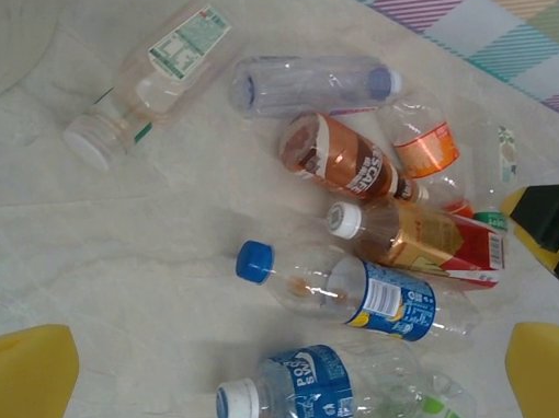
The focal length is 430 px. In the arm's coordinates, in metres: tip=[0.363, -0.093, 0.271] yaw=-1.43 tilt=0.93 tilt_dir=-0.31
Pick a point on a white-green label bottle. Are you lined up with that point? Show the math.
White-green label bottle: at (157, 73)
Where the gripper would land if lowered vertically: (107, 345)
Offset right in the image: about 0.001 m
Offset up in the image: about 0.182 m
Image right, in the arm's axes = (cos(yaw), sin(yaw)) = (cos(-1.43), sin(-1.43)) = (0.140, -0.990)
Image up, in the arm's axes = (-sin(yaw), cos(yaw)) = (0.990, 0.140)
Move = offset right * image right + offset up * image up = 0.001 * (0.140, -0.990) + 0.182 * (0.990, 0.140) = (0.180, 0.024) m
Target = tip + move = (0.363, -0.093) + (0.180, 0.024) = (0.543, -0.069) m
Length of the move = sqrt(0.180^2 + 0.024^2) = 0.182 m
Lined up (within 0.02 m)? 0.182 >= 0.02, so no
